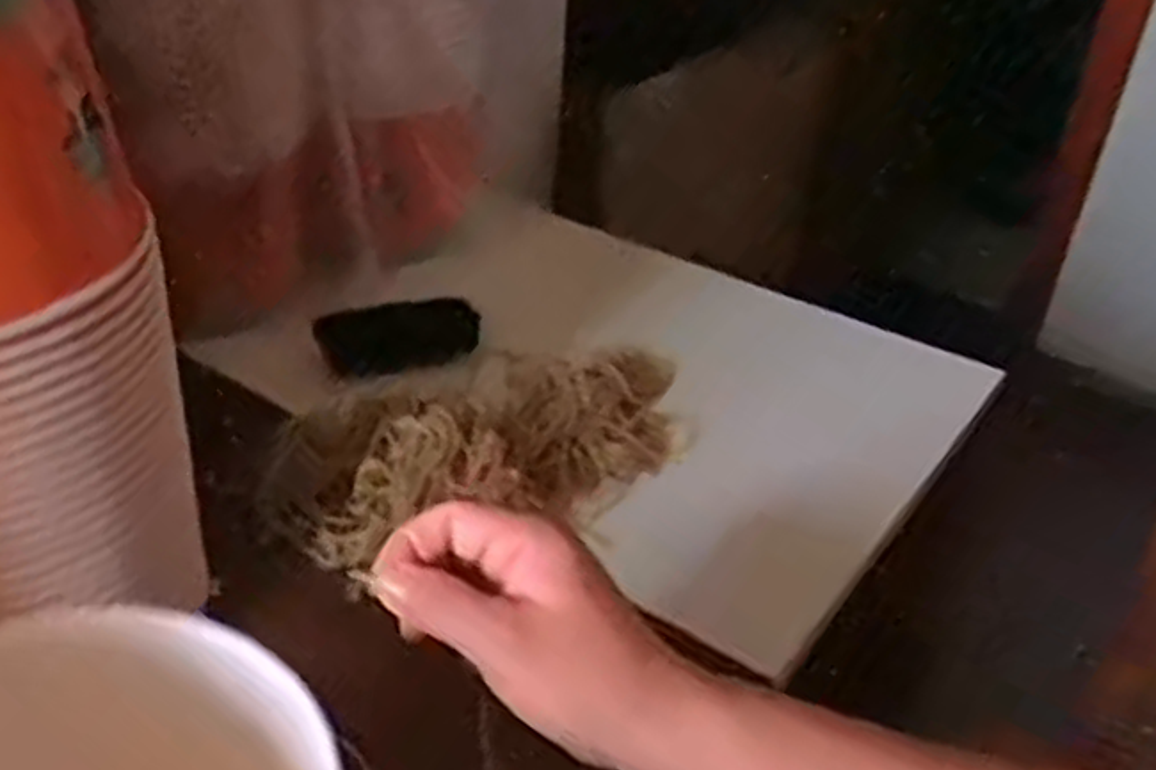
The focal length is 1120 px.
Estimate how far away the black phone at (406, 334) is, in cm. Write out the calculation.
Opposite edges: (319, 350), (481, 324)
Real size across the line of sight ≈ 11.5 cm
Size in pixels = √((481 - 319)² + (350 - 324)²) = 164 px
Depth = focal length × real size / size in pixels = 1120 × 11.5 / 164 = 78.5 cm
